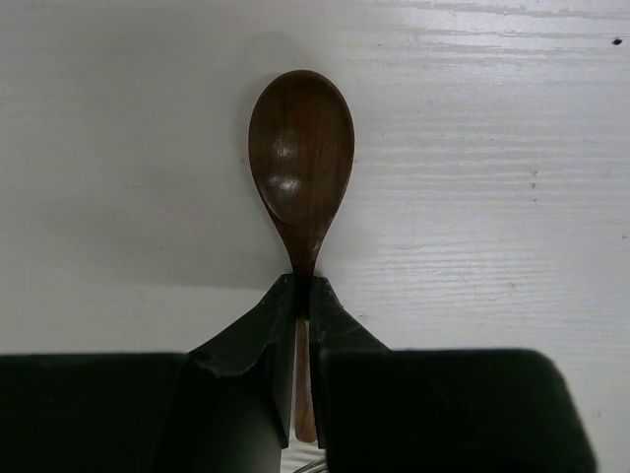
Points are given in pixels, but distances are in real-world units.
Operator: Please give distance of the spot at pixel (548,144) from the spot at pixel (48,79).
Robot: Approximately 16.2 cm
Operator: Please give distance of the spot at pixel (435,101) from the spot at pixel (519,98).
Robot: Approximately 2.7 cm
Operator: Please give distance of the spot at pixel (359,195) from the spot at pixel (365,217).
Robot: Approximately 0.9 cm
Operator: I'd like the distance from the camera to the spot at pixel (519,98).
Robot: Approximately 12.2 cm
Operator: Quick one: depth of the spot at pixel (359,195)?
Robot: Approximately 13.5 cm
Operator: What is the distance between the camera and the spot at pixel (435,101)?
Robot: Approximately 12.2 cm
